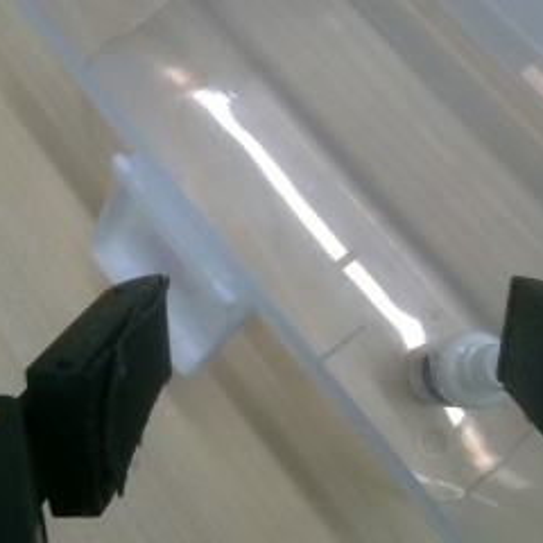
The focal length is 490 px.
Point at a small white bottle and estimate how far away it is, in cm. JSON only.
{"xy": [453, 365], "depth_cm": 19.5}
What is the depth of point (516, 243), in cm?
26.3
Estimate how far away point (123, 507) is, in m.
0.225
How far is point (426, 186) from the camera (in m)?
0.268
